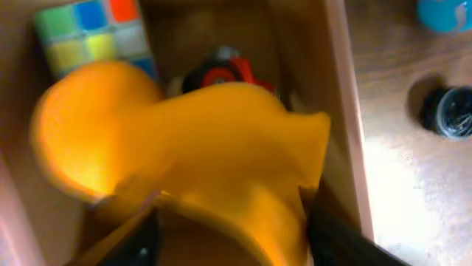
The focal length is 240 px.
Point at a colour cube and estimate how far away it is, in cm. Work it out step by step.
Pixel: (88, 33)
Edge pixels: (40, 39), (146, 39)
Size in pixels = 146 − 40 = 106 px
True size ≈ 6.3 cm
Distance from the camera = focal length × true size ÷ size in pixels = 240 × 6.3 ÷ 106 = 14.3 cm
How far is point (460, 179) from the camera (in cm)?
26.8
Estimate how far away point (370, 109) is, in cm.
24.0
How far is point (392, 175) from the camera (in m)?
0.253
